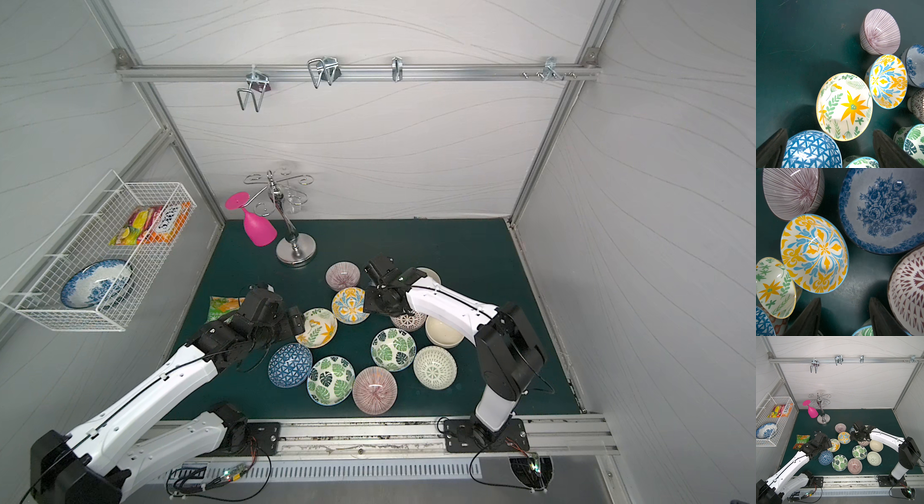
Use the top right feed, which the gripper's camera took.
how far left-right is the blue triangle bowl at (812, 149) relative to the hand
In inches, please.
My estimate is 1.5 inches left.

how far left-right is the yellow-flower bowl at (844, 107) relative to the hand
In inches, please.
My estimate is 1.3 inches right.

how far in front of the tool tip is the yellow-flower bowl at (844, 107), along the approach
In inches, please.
The yellow-flower bowl at (844, 107): 4.6 inches.

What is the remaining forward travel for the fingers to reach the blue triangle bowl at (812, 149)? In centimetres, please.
5.2 centimetres in the pointing direction.

